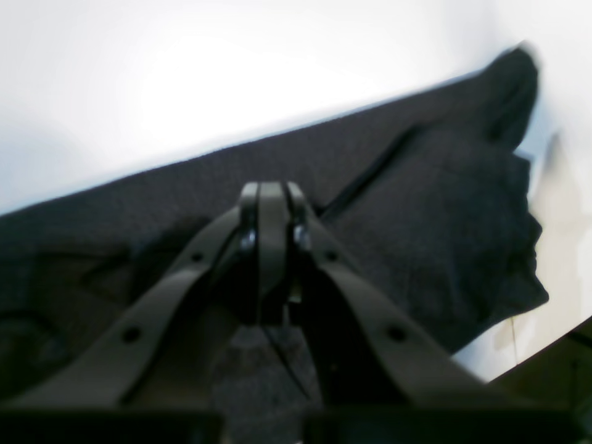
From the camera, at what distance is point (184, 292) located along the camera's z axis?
73 mm

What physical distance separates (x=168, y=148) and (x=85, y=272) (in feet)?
0.26

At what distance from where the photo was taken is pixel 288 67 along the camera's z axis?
18.4cm

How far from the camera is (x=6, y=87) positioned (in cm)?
13.8

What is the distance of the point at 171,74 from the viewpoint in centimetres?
16.3

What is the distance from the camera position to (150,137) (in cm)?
16.5

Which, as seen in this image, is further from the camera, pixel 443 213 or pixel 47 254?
pixel 443 213

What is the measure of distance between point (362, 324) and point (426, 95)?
192mm

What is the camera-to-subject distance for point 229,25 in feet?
0.55

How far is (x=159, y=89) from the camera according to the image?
16.2 centimetres

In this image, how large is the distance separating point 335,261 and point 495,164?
21.1 cm

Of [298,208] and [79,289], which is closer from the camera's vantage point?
[298,208]

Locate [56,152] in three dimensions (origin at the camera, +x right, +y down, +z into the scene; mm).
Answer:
(-114, -33, 150)

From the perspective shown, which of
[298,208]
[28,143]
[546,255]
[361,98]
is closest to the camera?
[298,208]

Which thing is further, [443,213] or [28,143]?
[443,213]

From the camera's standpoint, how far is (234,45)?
0.562ft

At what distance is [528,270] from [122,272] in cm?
30.1

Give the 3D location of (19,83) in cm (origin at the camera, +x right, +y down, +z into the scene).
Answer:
(-12.4, -6.2, 14.0)

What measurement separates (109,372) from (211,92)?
0.15 m

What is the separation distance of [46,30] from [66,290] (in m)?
0.12

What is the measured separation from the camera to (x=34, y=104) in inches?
5.65

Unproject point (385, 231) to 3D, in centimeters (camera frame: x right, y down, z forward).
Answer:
(5.7, 0.6, 22.5)

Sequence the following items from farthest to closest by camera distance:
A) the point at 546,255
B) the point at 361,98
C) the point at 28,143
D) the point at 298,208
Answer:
the point at 546,255 → the point at 361,98 → the point at 28,143 → the point at 298,208
